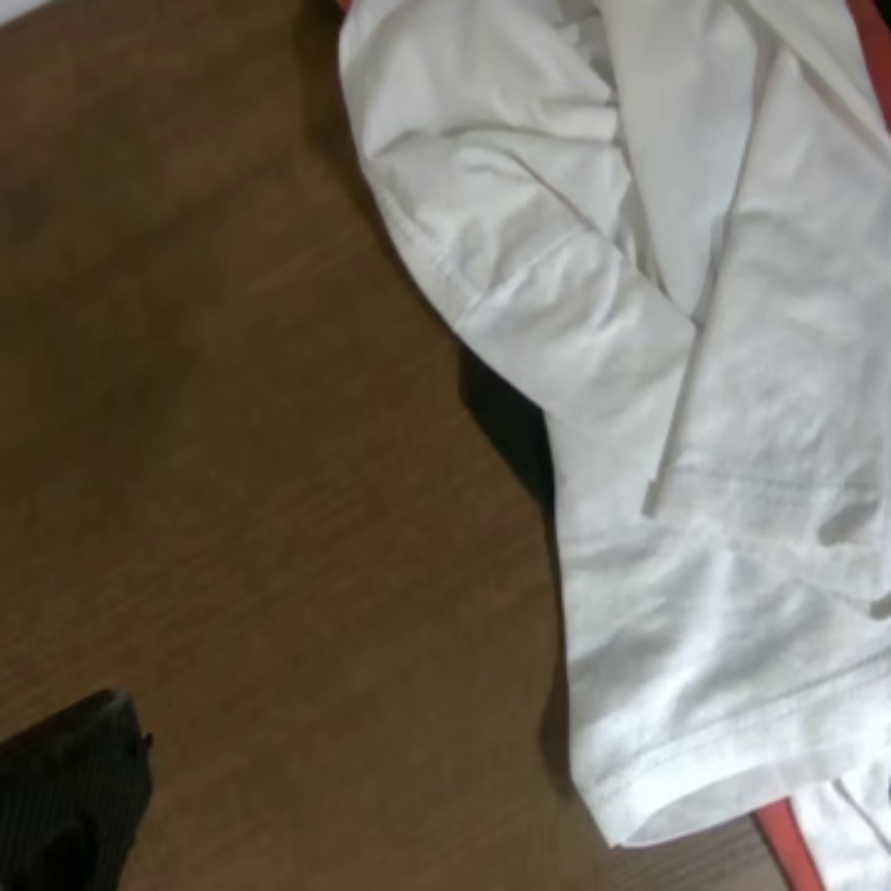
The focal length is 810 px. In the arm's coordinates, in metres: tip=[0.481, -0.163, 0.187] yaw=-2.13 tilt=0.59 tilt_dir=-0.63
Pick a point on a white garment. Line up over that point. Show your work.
White garment: pixel (634, 169)
Where the gripper would land: (497, 625)
Offset right in the image ≈ 0.044 m
Offset up in the image ≈ 0.152 m
Image right, in the arm's axes = (cos(yaw), sin(yaw)) = (cos(-2.13), sin(-2.13)) = (-0.531, -0.848)
Image up, in the arm's axes = (-sin(yaw), cos(yaw)) = (0.848, -0.531)
Move = offset right * image right + offset up * image up = 0.044 * (-0.531, -0.848) + 0.152 * (0.848, -0.531) = (0.106, -0.118) m
Goal = tip + move = (0.481, -0.163) + (0.106, -0.118) = (0.587, -0.281) m
Distance to move = sqrt(0.106^2 + (-0.118)^2) = 0.159 m
Lined up before the move (within 0.02 m)? 0.159 >= 0.02, so no
